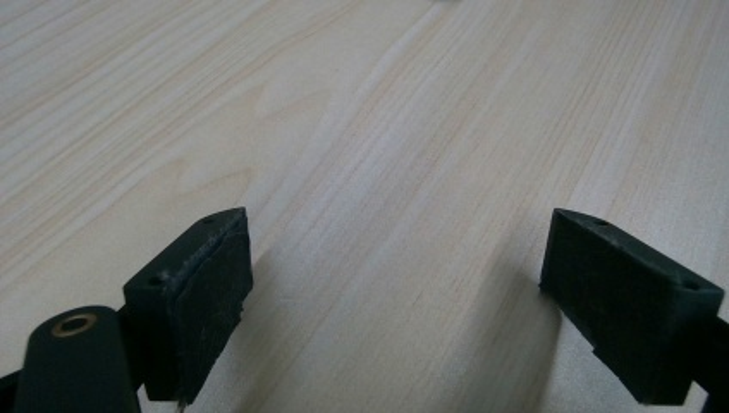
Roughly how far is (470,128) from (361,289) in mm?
69

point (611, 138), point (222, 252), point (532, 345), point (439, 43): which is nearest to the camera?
point (222, 252)

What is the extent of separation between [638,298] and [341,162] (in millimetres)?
87

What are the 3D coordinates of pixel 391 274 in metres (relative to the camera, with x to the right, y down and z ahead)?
(0.008, 0.020, 0.107)

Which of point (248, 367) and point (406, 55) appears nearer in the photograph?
point (248, 367)

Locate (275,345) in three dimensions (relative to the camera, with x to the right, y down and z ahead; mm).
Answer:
(-23, 37, 98)

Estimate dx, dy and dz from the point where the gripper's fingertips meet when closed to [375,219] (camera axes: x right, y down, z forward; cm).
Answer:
(-0.7, -0.2, 0.2)

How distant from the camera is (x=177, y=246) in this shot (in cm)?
7.1

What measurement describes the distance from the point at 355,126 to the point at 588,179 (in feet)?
0.263

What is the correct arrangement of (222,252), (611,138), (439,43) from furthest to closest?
(439,43), (611,138), (222,252)

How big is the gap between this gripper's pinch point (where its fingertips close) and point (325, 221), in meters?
0.022

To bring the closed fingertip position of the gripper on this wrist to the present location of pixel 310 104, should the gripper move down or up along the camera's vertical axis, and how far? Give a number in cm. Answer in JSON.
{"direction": "up", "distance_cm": 4.4}

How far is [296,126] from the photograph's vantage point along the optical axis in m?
0.131

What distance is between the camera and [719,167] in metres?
0.124

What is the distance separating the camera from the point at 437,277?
4.19 inches

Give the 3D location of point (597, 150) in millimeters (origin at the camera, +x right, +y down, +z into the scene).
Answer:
(81, -19, 127)

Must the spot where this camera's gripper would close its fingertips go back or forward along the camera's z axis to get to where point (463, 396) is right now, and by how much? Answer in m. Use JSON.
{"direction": "back", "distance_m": 0.020}

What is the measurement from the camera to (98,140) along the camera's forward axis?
128 millimetres

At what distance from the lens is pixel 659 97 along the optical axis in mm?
139

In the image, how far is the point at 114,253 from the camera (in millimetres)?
109

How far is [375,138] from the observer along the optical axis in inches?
5.09

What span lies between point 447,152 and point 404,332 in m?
0.061

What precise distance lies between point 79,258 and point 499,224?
126 millimetres

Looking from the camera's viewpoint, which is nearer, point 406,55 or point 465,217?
point 465,217

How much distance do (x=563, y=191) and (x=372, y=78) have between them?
79 millimetres

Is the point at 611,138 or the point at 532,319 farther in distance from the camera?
the point at 611,138

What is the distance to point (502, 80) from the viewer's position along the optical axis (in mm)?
142
